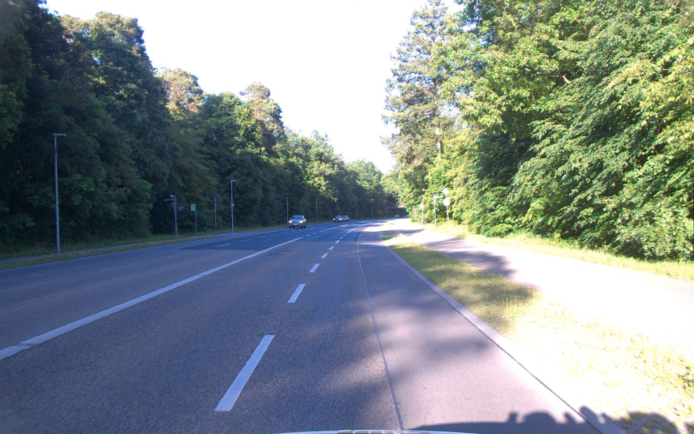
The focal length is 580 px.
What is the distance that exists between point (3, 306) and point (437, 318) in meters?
7.52

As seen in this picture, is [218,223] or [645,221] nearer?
[645,221]

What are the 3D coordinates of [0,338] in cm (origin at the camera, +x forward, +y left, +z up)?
(777, 469, -158)

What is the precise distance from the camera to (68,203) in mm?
33794

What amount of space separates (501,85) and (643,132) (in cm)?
906

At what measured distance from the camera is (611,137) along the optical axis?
19.2m

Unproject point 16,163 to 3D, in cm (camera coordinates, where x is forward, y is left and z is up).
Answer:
(3200, 1843, 262)

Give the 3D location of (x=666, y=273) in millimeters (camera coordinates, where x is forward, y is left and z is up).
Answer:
(14289, -7685, -1409)

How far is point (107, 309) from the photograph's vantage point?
9.86 metres

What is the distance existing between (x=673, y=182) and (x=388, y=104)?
58.3 metres

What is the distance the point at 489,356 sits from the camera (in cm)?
673

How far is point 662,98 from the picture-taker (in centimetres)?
1549

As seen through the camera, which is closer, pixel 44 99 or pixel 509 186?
pixel 44 99

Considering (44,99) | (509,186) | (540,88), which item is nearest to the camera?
(540,88)

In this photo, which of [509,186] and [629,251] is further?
[509,186]

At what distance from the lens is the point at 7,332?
789 cm

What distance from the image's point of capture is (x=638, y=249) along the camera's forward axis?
18.9 metres

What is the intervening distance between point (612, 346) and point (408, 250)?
20089 mm

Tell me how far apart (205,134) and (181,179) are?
25.1 feet

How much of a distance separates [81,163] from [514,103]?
21502mm

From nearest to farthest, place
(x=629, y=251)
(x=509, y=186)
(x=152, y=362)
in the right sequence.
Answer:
(x=152, y=362), (x=629, y=251), (x=509, y=186)

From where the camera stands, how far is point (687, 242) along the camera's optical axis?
15.3 meters

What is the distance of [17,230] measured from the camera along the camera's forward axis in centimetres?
2935
